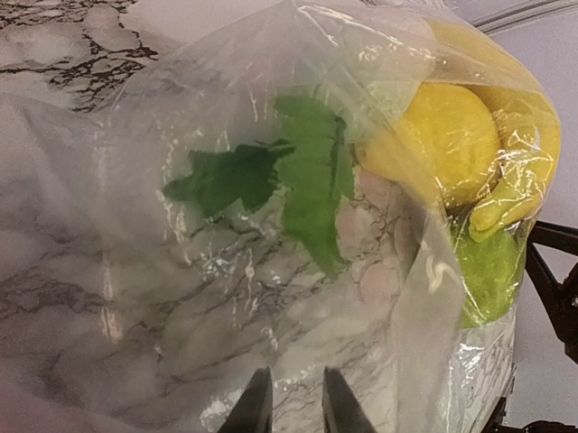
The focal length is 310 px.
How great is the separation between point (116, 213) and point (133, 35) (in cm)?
6.5

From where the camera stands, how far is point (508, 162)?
12.6cm

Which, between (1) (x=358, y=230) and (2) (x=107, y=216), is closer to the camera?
(2) (x=107, y=216)

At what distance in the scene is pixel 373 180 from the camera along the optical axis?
165mm

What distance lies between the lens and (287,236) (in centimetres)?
12.3

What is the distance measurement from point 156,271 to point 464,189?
143 mm

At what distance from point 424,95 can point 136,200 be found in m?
0.14

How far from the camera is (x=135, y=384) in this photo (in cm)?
7.8

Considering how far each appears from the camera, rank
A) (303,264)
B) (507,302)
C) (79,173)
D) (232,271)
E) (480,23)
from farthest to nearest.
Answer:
(480,23)
(507,302)
(303,264)
(232,271)
(79,173)

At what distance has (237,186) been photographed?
11.0 centimetres

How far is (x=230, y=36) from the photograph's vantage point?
0.11 metres

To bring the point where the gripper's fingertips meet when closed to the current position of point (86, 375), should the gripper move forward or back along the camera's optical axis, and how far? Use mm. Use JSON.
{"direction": "back", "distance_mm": 24}

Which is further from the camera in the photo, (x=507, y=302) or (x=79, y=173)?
(x=507, y=302)

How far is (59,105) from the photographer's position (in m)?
0.07

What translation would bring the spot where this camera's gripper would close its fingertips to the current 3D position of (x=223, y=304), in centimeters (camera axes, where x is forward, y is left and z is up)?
(0.9, 2.6, 2.5)

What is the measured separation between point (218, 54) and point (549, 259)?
2.050 feet

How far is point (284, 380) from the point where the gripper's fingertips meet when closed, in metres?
0.03

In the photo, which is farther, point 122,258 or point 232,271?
point 232,271

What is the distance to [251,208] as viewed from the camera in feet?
0.37

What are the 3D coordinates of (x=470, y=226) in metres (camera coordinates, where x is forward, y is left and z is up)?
(0.142, -0.092, -0.002)

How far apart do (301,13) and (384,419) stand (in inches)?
9.65

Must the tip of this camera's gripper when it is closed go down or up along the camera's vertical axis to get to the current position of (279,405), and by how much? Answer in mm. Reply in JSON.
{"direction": "down", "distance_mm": 23}

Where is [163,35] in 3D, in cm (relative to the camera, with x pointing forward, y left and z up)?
(9.3, 4.9, 7.1)

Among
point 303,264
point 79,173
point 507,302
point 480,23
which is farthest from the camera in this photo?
point 480,23

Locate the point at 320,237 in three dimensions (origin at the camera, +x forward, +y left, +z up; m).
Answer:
(0.135, -0.011, -0.007)

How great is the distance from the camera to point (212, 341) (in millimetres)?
98

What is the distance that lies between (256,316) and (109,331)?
2.10 inches
